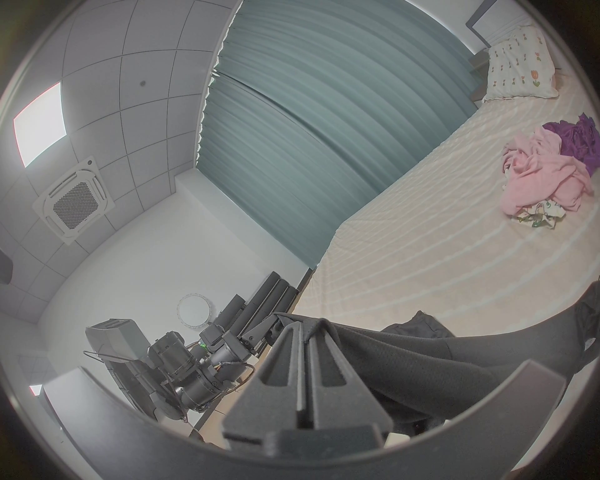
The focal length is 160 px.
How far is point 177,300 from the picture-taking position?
6.171 feet

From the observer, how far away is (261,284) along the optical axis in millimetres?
2562

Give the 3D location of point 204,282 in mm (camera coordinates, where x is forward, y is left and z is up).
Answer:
(2180, 1417, -642)

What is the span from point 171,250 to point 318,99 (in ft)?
9.116

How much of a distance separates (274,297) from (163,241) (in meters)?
1.979

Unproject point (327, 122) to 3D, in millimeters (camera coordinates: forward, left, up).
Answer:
(1323, -269, 1111)

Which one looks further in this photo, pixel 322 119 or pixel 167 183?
pixel 167 183

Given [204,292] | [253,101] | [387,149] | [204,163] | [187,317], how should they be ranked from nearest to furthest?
1. [387,149]
2. [253,101]
3. [187,317]
4. [204,292]
5. [204,163]

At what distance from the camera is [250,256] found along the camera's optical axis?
255.2 cm

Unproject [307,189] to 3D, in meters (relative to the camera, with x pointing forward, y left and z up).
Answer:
(1.924, -0.095, 0.615)

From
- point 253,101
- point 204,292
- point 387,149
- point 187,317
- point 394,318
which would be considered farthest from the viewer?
point 204,292

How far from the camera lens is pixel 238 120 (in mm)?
1673

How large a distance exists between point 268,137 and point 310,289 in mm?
1714

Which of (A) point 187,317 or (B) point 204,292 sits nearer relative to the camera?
(A) point 187,317

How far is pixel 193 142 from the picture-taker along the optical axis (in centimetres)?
212.2

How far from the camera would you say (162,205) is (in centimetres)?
232.5

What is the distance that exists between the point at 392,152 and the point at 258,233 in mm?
2189

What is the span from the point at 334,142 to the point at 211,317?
2668 mm

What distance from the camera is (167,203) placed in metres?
2.375

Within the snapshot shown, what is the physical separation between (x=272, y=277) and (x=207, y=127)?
250.3 centimetres

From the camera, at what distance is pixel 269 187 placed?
7.080 feet

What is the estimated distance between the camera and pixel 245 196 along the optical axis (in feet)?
8.144

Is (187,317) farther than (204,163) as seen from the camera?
No
